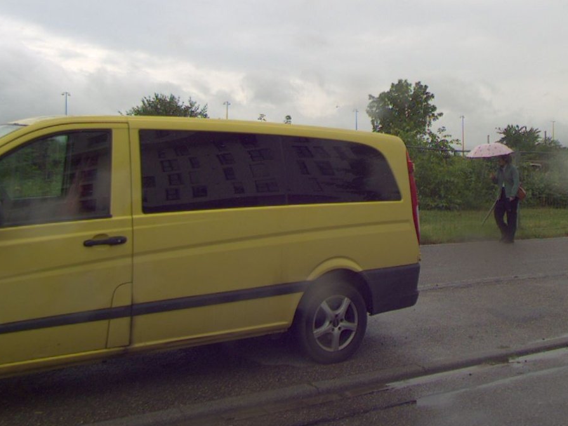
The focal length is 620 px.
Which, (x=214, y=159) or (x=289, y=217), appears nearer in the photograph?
(x=214, y=159)

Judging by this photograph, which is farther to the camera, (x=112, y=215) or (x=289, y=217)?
(x=289, y=217)

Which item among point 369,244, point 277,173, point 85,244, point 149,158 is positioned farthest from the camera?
point 369,244

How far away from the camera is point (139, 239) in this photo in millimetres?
4282

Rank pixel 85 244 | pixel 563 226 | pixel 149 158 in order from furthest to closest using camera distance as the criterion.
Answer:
1. pixel 563 226
2. pixel 149 158
3. pixel 85 244

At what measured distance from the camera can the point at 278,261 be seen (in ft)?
15.8

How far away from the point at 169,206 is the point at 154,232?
20cm

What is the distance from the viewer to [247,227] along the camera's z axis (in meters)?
4.67

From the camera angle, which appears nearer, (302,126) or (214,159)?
(214,159)

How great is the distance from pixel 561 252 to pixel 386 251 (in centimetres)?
685

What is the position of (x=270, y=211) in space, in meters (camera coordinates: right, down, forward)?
(-0.10, -0.01, 4.72)

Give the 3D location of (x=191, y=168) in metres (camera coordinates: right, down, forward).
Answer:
(-0.66, -0.31, 4.46)

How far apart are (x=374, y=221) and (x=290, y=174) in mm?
913

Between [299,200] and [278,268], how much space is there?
531 millimetres

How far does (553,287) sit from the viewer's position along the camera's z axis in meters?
8.08

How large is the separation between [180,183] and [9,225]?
1.11 meters

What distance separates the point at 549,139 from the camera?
178 feet

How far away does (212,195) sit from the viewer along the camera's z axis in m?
4.54

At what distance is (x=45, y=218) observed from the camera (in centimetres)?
400

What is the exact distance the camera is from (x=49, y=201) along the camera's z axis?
13.7ft

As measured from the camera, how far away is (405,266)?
5.43 meters

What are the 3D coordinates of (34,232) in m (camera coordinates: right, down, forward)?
(-1.54, 0.11, 3.96)

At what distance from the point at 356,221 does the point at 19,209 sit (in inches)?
99.8
